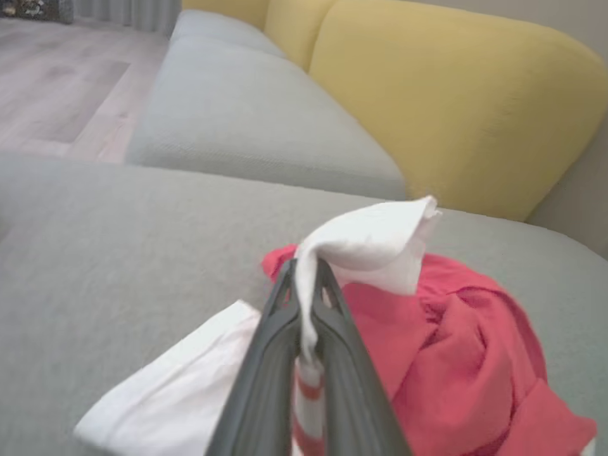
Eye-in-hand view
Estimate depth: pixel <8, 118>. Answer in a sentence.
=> As far as I can tell, pixel <8, 118> is 105.5 cm from the camera.
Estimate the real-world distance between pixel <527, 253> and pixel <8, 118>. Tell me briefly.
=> The distance of pixel <527, 253> from pixel <8, 118> is about 155.3 cm.
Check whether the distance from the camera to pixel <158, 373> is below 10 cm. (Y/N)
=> N
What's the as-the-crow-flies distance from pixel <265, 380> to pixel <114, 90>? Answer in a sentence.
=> The direct distance between pixel <265, 380> and pixel <114, 90> works out to 187.7 cm.
